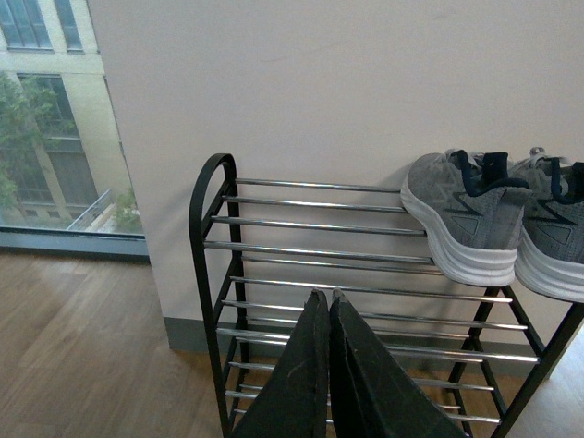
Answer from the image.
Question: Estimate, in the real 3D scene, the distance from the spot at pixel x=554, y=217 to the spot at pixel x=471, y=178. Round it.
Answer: Best guess: 8cm.

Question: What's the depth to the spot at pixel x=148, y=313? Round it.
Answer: Maybe 101cm.

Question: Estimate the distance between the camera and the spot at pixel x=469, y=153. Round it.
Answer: 43cm from the camera.

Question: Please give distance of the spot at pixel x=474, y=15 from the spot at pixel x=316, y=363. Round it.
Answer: Best guess: 52cm.

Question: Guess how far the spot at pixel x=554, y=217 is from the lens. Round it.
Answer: Close to 33cm.

